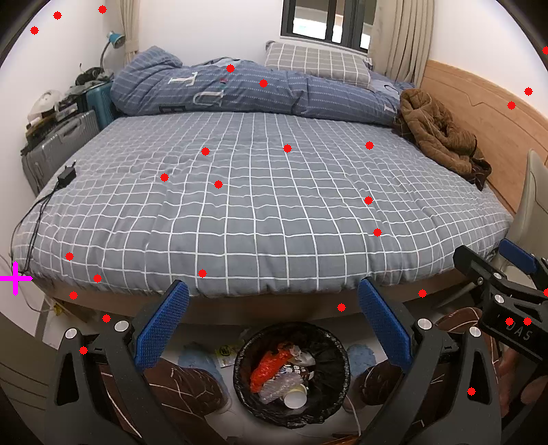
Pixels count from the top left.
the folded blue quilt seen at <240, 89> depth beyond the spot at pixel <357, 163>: 22.9 cm.
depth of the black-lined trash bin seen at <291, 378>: 49.8 cm.
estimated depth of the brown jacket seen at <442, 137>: 71.4 cm.
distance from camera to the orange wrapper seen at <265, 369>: 49.7 cm.
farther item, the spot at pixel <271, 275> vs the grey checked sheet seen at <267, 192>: The grey checked sheet seen at <267, 192>.
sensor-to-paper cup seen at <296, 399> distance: 45.0 cm.
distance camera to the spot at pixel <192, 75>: 78.5 cm.
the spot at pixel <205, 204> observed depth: 38.8 cm.
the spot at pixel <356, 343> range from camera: 66.9 cm.
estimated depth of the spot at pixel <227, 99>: 84.5 cm.
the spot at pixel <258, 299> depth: 38.8 cm.
